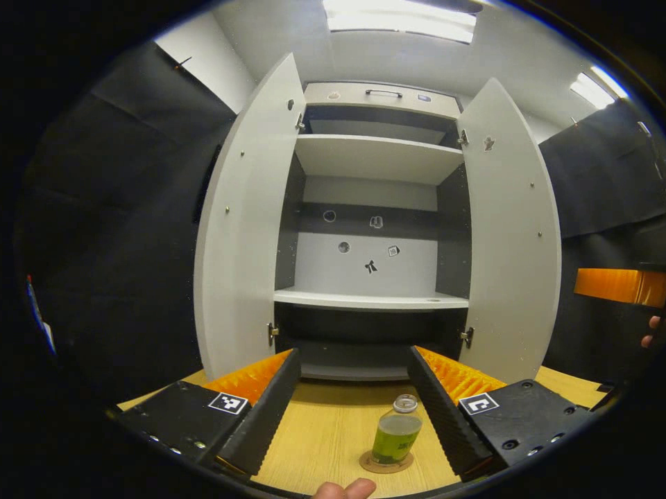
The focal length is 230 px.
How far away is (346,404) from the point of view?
474 millimetres

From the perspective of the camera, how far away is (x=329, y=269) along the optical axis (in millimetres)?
769

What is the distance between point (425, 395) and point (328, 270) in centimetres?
67.7

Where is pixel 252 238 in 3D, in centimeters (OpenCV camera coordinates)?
(-13.8, -2.2, 36.6)

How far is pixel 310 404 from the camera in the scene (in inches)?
18.23

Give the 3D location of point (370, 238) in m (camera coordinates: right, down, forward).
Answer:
(0.126, -0.042, 0.763)

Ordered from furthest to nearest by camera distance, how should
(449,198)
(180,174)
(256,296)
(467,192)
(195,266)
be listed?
(180,174)
(449,198)
(467,192)
(256,296)
(195,266)

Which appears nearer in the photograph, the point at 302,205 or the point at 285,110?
the point at 285,110

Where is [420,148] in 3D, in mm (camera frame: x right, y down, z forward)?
(229, -316, 522)

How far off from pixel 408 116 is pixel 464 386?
2.470 ft

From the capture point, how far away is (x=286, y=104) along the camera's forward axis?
40.7 centimetres

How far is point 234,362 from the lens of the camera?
27.5cm

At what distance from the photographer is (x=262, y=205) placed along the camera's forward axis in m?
0.396

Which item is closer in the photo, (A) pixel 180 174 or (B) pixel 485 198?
(B) pixel 485 198

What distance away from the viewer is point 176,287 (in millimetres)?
821

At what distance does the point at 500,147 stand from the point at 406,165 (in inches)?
13.01

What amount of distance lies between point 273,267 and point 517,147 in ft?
1.905

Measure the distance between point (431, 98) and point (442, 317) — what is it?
0.822 meters

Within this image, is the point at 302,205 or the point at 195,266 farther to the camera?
the point at 302,205

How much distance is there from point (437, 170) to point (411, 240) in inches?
11.49

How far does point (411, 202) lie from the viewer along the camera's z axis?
75.9 centimetres

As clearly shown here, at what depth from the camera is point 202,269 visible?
22.9 cm

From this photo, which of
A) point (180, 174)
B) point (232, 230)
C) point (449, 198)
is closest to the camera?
point (232, 230)
